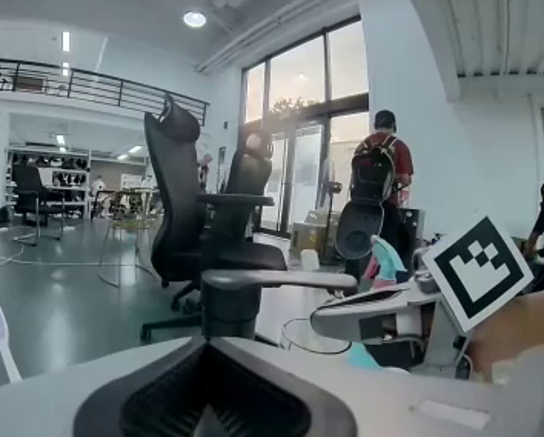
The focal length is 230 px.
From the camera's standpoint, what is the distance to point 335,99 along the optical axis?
4.18m

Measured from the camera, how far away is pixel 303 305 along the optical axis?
1728 millimetres

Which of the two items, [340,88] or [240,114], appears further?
[240,114]

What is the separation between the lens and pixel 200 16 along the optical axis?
411.9 cm

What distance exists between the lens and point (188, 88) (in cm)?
589.0

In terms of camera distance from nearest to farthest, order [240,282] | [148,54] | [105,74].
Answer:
[240,282] → [105,74] → [148,54]

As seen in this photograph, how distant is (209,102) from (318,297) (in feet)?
21.03

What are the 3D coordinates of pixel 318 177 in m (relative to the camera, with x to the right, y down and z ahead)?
(0.883, -0.753, 4.449)

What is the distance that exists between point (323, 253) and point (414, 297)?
3.24 metres

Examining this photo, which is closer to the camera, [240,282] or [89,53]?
[240,282]

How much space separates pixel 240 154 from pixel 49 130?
19.776 feet

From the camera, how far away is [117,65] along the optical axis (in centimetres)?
444.3

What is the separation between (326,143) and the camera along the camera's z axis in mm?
4357

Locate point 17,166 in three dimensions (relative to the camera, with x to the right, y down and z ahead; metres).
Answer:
(-2.859, -0.657, 1.624)

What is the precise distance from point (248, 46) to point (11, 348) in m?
6.64

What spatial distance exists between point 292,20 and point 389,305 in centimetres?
590.8

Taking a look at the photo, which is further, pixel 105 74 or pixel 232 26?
pixel 232 26

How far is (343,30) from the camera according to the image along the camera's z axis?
4.03m

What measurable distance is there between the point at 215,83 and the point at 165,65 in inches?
61.11

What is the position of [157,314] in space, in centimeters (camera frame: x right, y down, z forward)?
(-63.2, 56.3, 115.7)

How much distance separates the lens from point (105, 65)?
166.93 inches

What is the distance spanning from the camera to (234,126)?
568.5 centimetres

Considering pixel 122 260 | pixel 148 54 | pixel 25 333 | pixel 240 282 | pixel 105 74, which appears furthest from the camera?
pixel 148 54
